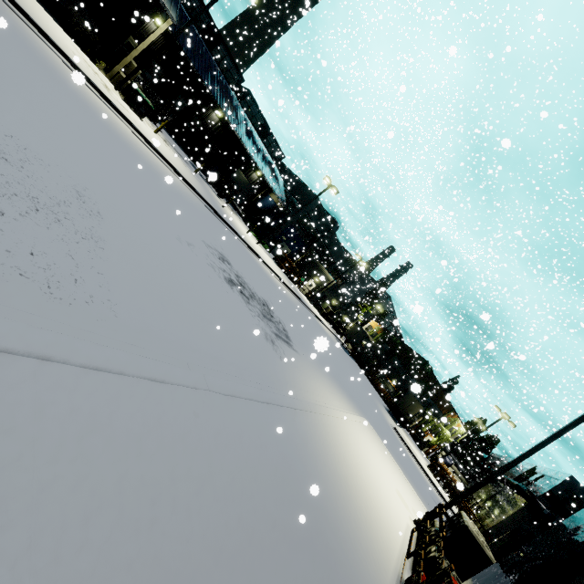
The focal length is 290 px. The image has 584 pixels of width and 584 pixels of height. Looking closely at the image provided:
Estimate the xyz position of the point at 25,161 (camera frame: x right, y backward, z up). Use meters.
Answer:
(-4.64, -5.08, 2.28)

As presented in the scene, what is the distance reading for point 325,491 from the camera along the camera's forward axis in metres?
6.10

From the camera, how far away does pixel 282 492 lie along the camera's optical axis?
4707mm

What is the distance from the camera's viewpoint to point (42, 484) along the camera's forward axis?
2125mm

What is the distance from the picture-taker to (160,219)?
30.8 feet

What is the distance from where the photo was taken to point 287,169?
150 feet

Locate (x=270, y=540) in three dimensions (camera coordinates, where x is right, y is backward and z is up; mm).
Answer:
(-277, -3773, -3213)

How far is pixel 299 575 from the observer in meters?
3.81

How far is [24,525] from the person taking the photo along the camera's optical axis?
1907mm

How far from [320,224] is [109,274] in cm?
4210

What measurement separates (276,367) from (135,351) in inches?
241

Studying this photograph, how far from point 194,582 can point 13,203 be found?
517 cm

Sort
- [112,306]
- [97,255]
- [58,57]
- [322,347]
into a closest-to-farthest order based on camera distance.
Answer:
[322,347]
[112,306]
[97,255]
[58,57]

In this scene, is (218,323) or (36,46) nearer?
(218,323)

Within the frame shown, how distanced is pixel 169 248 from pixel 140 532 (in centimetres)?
709

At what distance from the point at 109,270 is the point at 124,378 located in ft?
8.17

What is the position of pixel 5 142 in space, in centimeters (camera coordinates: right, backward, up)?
(-486, -496, 253)

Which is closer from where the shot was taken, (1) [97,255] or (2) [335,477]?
(1) [97,255]

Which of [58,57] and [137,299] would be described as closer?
[137,299]

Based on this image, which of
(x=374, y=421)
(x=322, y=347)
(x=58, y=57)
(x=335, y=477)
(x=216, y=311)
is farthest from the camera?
(x=374, y=421)

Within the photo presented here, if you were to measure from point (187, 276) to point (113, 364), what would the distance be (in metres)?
4.99

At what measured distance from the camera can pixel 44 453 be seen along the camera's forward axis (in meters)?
2.25

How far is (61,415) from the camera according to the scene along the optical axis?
2.55 metres
